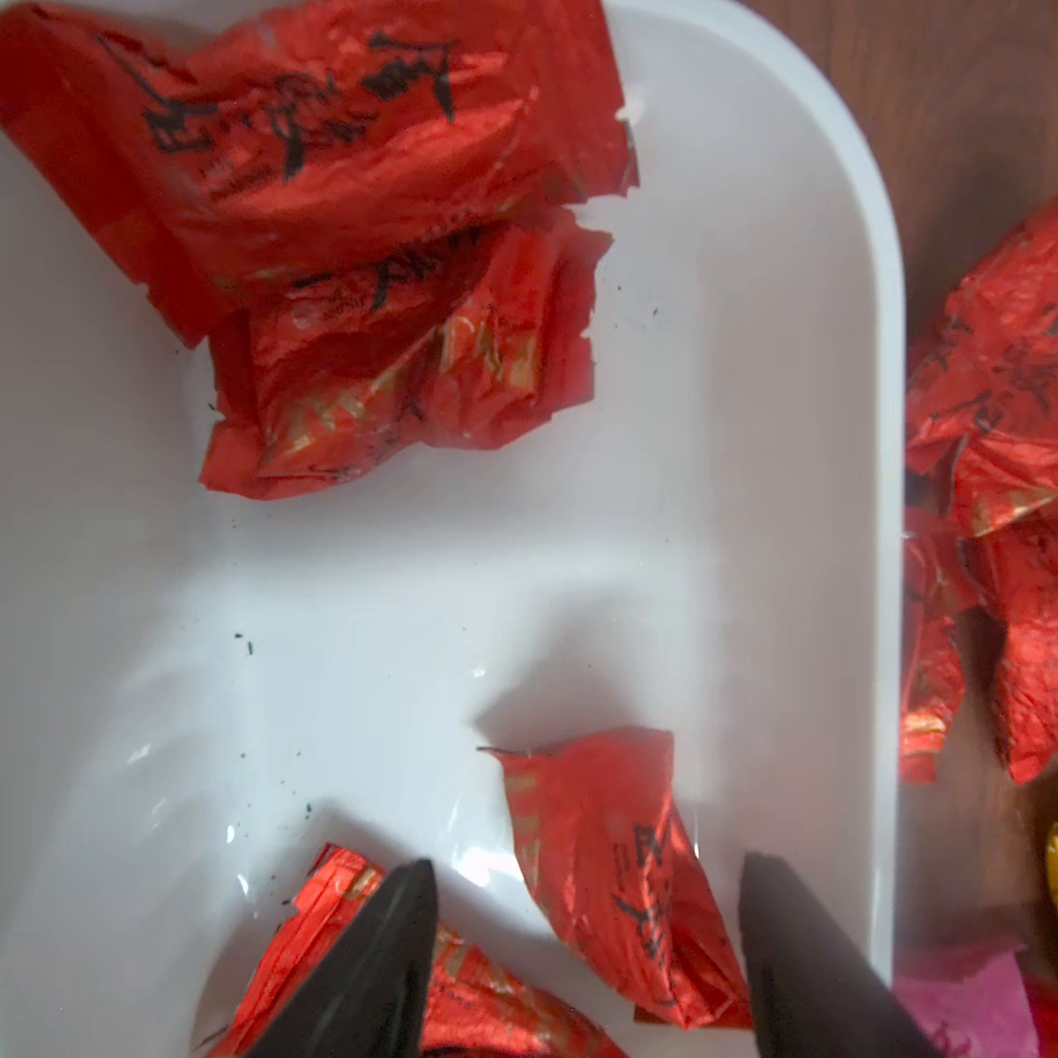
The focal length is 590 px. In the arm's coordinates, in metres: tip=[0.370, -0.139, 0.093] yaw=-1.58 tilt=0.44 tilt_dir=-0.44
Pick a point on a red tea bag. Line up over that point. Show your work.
Red tea bag: pixel (368, 126)
Where the gripper would land: (546, 700)
Error right in the image ~ -0.035 m
Error up in the image ~ 0.117 m
Image right, in the arm's axes = (cos(yaw), sin(yaw)) = (cos(-1.58), sin(-1.58)) = (-0.009, -1.000)
Image up, in the arm's axes = (-sin(yaw), cos(yaw)) = (1.000, -0.009)
Move = error right * image right + error up * image up = -0.035 * (-0.009, -1.000) + 0.117 * (1.000, -0.009) = (0.117, 0.034) m
Target = tip + move = (0.370, -0.139) + (0.117, 0.034) = (0.487, -0.105) m
Distance to move = sqrt(0.117**2 + 0.034**2) = 0.122 m
Lined up already (within 0.02 m)? 0.122 >= 0.02, so no
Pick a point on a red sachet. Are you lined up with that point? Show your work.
Red sachet: pixel (608, 861)
Where the gripper would land: (546, 700)
Error right in the image ~ 0.011 m
Error up in the image ~ -0.027 m
Image right, in the arm's axes = (cos(yaw), sin(yaw)) = (cos(-1.58), sin(-1.58)) = (-0.009, -1.000)
Image up, in the arm's axes = (-sin(yaw), cos(yaw)) = (1.000, -0.009)
Move = error right * image right + error up * image up = 0.011 * (-0.009, -1.000) + (-0.027) * (1.000, -0.009) = (-0.027, -0.011) m
Target = tip + move = (0.370, -0.139) + (-0.027, -0.011) = (0.343, -0.150) m
Distance to move = sqrt((-0.027)**2 + (-0.011)**2) = 0.029 m
Lined up (within 0.02 m)? 0.029 >= 0.02, so no
